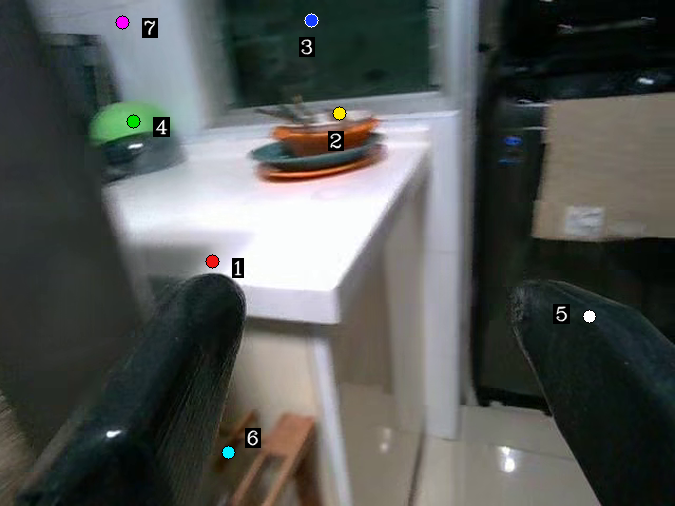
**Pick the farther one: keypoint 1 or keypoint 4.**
keypoint 4

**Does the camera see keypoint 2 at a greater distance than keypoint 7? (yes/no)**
no

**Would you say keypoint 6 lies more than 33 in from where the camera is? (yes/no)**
no

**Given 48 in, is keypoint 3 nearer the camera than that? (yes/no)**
yes

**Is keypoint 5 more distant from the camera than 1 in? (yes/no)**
yes

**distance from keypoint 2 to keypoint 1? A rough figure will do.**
17 in

